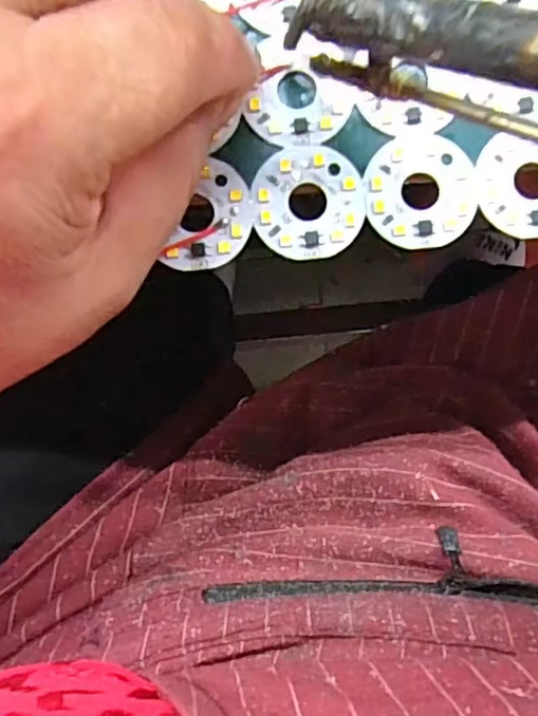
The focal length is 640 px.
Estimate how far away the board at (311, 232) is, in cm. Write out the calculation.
Edge pixels: (308, 145), (308, 260)
Physical size ≈ 3.1 cm
Size in pixels = 260 − 145 = 115 px
Depth = focal length × physical size ÷ size in pixels = 640 × 3.1 ÷ 115 = 17.3 cm
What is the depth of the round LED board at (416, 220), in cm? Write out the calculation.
Edge pixels: (421, 134), (421, 249)
Physical size ≈ 3.1 cm
Size in pixels = 249 − 134 = 115 px
Depth = focal length × physical size ÷ size in pixels = 640 × 3.1 ÷ 115 = 17.3 cm
